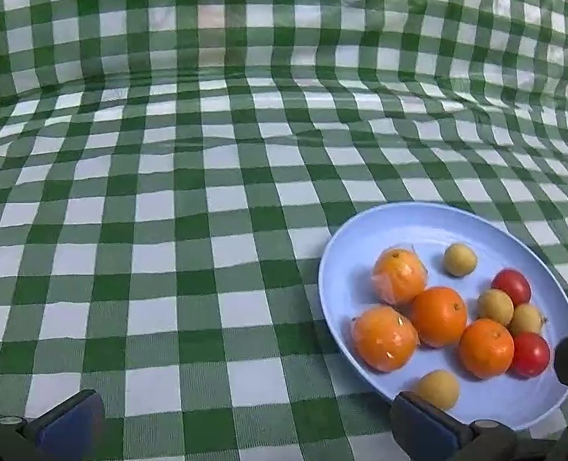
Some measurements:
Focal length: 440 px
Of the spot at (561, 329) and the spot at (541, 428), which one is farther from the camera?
The spot at (561, 329).

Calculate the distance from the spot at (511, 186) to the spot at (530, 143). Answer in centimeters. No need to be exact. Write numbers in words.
Fifteen centimetres.

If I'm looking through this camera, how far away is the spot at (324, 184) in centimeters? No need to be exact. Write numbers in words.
Forty centimetres.

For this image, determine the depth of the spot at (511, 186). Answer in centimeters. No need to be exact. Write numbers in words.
Forty-three centimetres.

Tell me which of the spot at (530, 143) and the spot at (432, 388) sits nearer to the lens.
The spot at (432, 388).

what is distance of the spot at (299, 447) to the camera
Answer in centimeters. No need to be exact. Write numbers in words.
Twenty-two centimetres.

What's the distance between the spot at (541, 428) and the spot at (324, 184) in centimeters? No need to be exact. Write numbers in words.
Twenty-seven centimetres.

